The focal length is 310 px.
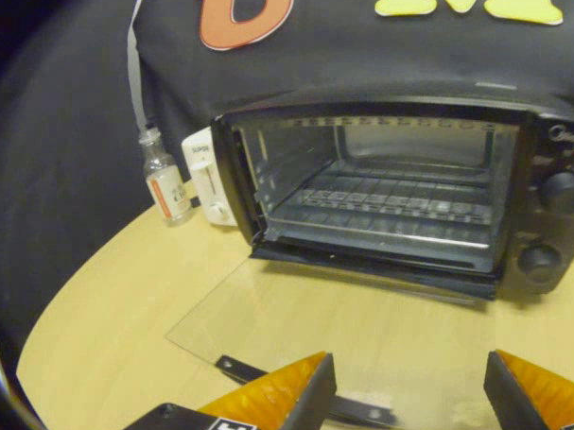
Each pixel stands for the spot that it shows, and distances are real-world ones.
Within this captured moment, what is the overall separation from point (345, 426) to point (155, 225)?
1.884 feet

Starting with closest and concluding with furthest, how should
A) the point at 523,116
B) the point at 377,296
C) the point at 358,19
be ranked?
the point at 523,116 < the point at 377,296 < the point at 358,19

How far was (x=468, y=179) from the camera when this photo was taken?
1.215 feet

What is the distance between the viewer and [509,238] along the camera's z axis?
0.625 feet

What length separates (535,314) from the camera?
19.3 centimetres

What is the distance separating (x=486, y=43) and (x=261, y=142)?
440 millimetres

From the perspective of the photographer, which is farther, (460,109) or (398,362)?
(398,362)

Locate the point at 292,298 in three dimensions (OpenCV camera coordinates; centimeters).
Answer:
(0.2, 9.8, 31.2)

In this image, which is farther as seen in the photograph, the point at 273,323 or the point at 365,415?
the point at 273,323

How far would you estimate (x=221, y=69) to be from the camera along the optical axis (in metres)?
0.655

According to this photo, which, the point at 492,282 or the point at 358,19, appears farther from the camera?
the point at 358,19

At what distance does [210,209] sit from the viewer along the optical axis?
465 mm

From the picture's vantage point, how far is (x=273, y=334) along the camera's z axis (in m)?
0.271

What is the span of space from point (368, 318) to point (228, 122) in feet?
0.844

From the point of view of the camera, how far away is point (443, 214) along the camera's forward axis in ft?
1.002

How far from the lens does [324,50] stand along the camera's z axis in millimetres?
535

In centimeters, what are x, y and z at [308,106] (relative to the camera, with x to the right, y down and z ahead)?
(1.1, -10.3, 24.2)

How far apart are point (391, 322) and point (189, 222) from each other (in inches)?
17.05

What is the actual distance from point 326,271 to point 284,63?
512 millimetres

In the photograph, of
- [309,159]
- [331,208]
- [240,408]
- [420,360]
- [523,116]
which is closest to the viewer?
[240,408]

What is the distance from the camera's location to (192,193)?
68.1cm

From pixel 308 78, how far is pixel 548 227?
55.4 cm

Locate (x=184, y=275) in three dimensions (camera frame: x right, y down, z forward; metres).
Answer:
(-0.151, 0.089, 0.406)
